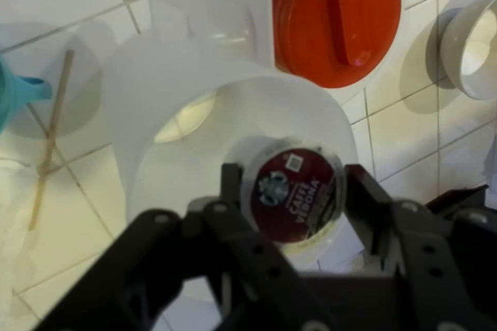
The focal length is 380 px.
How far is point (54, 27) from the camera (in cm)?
31.1
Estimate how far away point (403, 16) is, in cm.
43.1
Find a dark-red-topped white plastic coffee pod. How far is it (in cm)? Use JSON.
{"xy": [294, 195], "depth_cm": 15.6}
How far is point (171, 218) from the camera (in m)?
0.12
